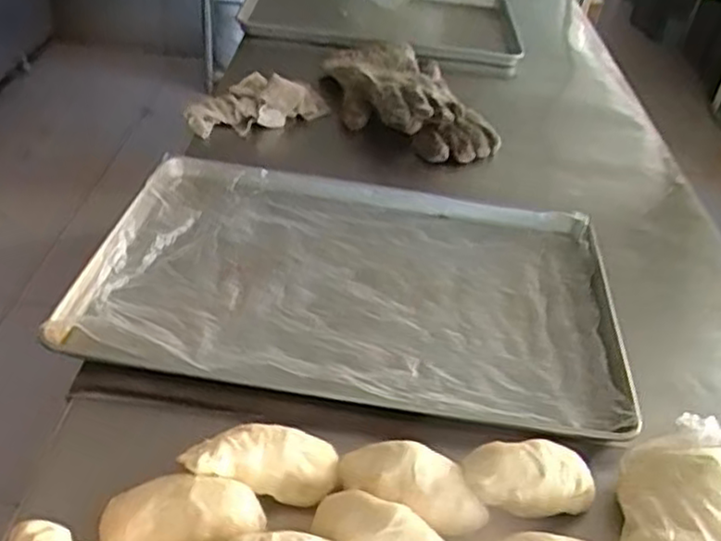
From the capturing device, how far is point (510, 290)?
895 mm

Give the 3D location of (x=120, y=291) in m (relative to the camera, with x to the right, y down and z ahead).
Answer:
(-0.270, 0.023, 0.821)

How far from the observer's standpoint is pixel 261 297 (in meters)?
0.84

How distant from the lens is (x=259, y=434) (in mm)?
627

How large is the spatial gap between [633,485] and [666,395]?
173mm

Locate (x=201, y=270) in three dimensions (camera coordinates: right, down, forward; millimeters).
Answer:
(-190, -1, 871)

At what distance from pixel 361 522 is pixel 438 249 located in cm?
46.4

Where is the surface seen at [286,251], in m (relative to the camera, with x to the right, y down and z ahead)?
(-0.092, -0.024, 0.915)

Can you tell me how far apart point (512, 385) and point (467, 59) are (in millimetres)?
919

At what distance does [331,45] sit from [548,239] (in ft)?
2.45

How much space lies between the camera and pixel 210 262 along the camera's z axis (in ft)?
2.88

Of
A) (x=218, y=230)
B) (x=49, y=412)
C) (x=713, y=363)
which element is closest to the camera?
(x=713, y=363)

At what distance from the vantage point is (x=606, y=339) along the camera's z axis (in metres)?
0.82

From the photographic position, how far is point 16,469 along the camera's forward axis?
1567 millimetres

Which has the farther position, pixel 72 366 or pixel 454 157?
pixel 72 366

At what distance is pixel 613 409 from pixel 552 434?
0.07m

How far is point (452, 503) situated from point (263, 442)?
6.54 inches

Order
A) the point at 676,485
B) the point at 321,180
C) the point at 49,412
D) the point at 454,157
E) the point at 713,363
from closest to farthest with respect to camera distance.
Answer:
1. the point at 676,485
2. the point at 713,363
3. the point at 321,180
4. the point at 454,157
5. the point at 49,412

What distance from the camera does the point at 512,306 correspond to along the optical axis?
87.3 cm

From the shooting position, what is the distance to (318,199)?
40.47 inches

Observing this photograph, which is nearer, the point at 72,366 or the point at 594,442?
the point at 594,442

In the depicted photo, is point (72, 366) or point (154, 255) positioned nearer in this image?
point (154, 255)

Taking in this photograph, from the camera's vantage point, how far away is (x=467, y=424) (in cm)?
71.5
